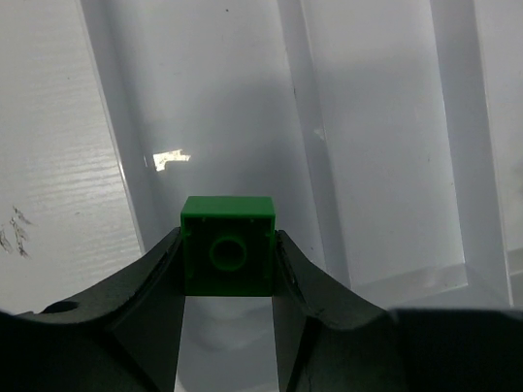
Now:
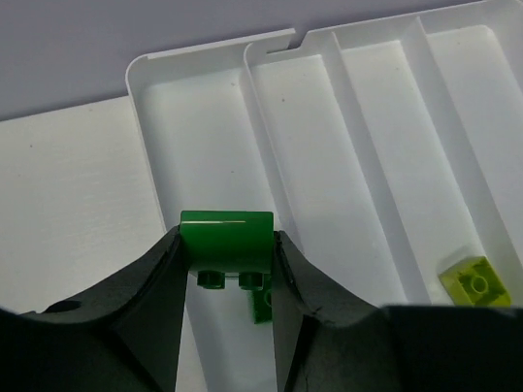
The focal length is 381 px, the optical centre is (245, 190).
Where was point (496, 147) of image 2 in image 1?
out of view
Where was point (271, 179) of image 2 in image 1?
[287, 28]
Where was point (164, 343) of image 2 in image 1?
on the gripper
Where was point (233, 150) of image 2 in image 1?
out of view
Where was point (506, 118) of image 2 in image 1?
out of view
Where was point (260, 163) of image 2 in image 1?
out of view
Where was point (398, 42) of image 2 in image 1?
out of view
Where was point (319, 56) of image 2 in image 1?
out of view
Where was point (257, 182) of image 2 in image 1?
[265, 31]
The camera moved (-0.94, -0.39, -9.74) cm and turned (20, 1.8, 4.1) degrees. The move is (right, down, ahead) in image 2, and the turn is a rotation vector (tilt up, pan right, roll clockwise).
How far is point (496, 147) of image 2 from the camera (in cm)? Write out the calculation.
Same point in image 1: out of view, so can't triangulate
Depth by eye: about 33.8 cm
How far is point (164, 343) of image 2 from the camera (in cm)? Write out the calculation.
Same point in image 1: it moves with the camera, so can't triangulate
Depth by eye: about 9.9 cm
